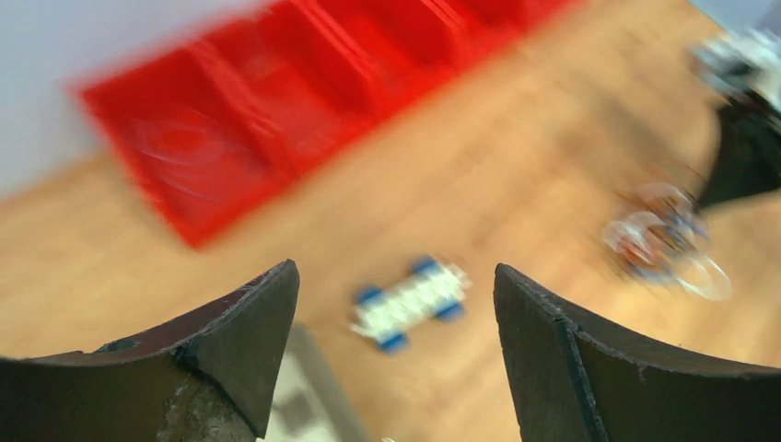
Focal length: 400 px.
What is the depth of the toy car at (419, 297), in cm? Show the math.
Actual size ≈ 12.6 cm
Edges: (358, 333), (465, 272)
Size in the image = √((465 - 358)² + (333 - 272)²) = 123 px
Depth = focal length × actual size / size in the image = 400 × 12.6 / 123 = 41.0 cm
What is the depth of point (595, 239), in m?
0.46
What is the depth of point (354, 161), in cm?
46.0
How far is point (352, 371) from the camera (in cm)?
37.9
